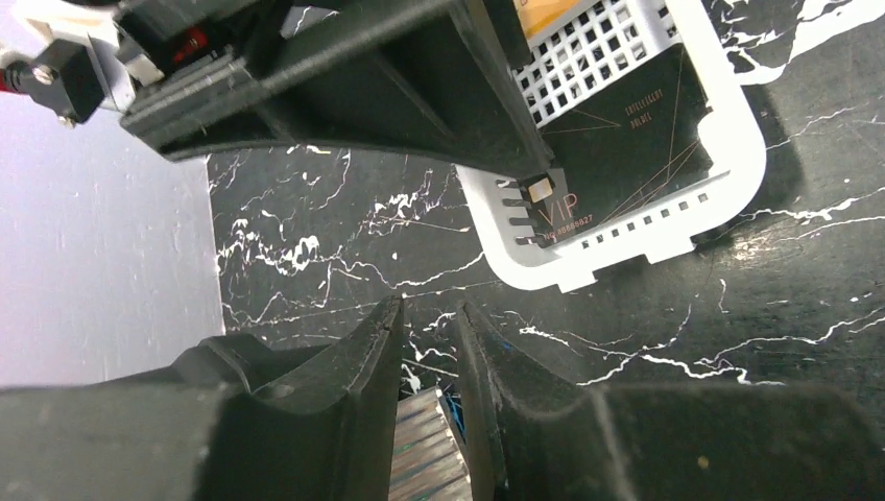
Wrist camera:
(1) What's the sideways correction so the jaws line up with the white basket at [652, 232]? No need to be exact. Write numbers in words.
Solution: three inches to the right
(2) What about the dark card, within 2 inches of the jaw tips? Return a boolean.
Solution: false
